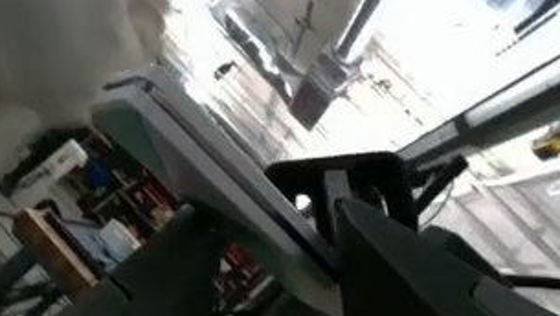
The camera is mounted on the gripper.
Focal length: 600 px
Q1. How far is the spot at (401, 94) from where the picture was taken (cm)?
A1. roughly 395.3 cm

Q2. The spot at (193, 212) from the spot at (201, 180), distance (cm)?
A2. roughly 0.6 cm

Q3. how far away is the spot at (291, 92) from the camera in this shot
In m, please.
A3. roughly 5.085 m

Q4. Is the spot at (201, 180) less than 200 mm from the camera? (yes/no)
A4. yes

